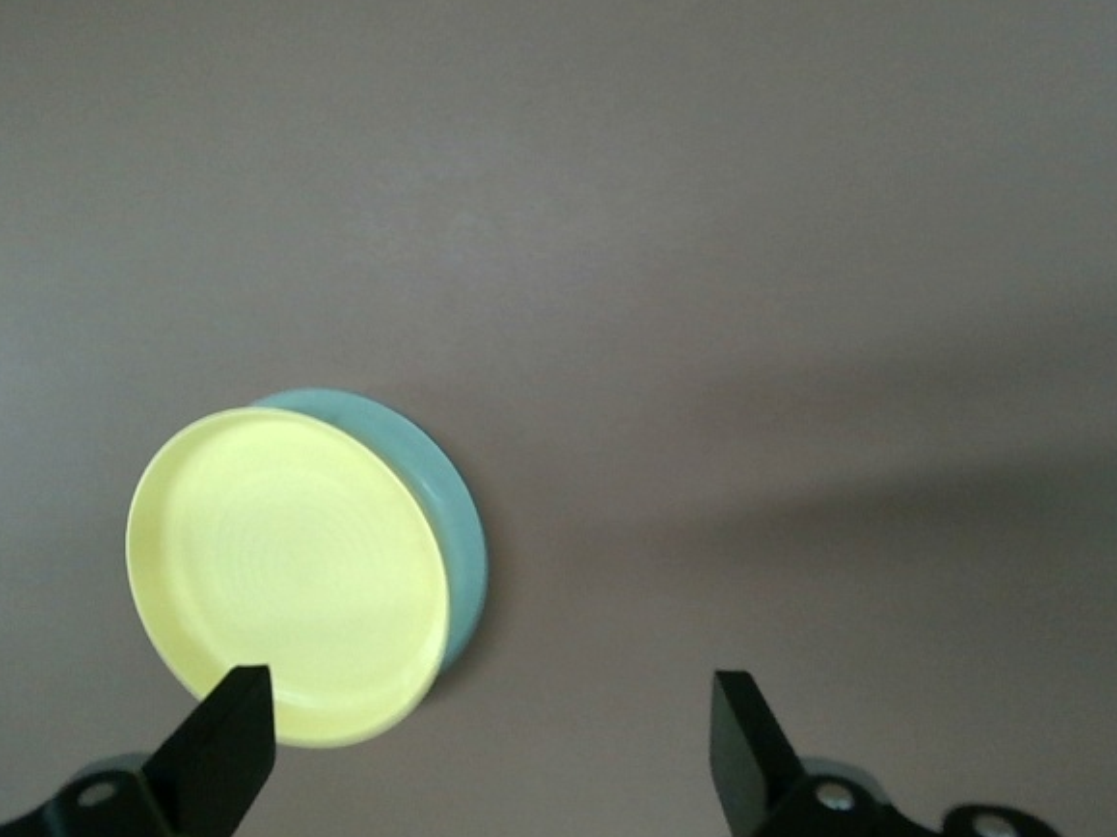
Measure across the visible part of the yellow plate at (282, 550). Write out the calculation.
Real span: about 18.4 cm
Opposite edges: (136, 492), (440, 655)
Span in pixels = sqrt((440 - 136)^2 + (655 - 492)^2) = 345 px
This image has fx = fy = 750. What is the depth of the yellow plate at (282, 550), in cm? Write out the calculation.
Distance = focal length * real span / span in pixels = 750 * 18.4 / 345 = 40.0 cm
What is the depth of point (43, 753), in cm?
49.2
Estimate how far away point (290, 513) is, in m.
0.397
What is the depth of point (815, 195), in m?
0.331
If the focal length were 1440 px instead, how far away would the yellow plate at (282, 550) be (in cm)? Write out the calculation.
Distance = focal length * real span / span in pixels = 1440 * 18.4 / 345 = 76.8 cm
